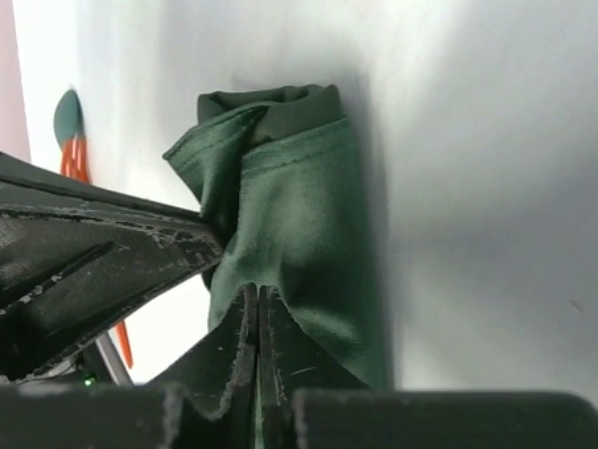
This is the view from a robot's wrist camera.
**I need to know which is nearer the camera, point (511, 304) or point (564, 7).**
Point (564, 7).

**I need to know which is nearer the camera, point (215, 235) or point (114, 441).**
Point (114, 441).

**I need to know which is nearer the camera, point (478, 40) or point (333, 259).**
Point (478, 40).

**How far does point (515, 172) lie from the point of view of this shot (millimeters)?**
114 millimeters.

